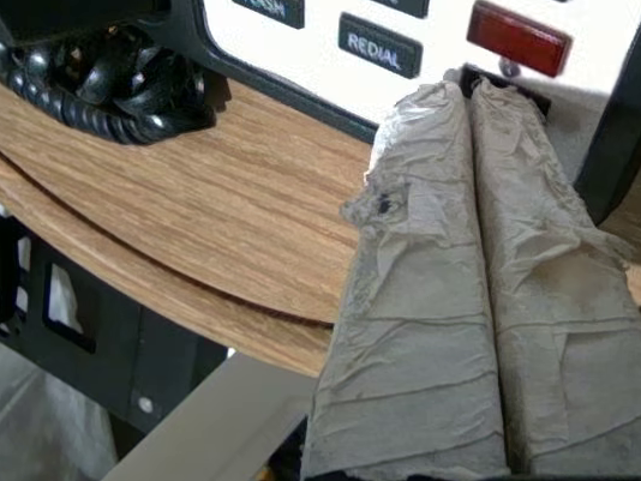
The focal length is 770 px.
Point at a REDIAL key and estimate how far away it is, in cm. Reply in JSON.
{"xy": [381, 44], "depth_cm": 12.2}
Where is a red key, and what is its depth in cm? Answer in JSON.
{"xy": [516, 37], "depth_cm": 11.1}
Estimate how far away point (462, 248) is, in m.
0.094
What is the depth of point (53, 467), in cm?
107.2
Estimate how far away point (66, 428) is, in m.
1.068
